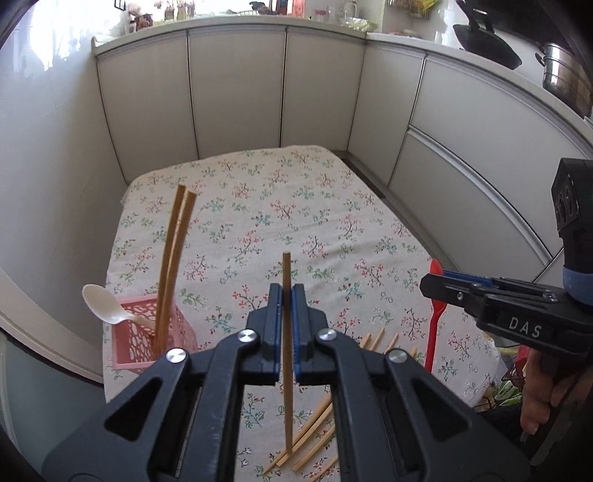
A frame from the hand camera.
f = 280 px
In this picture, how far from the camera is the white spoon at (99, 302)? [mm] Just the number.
151
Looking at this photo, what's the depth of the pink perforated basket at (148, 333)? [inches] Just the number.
9.1
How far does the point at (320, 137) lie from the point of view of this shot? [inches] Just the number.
41.7
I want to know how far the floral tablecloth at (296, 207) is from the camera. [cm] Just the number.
45.3
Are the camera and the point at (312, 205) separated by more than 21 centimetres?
Yes
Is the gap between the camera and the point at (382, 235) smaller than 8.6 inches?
No
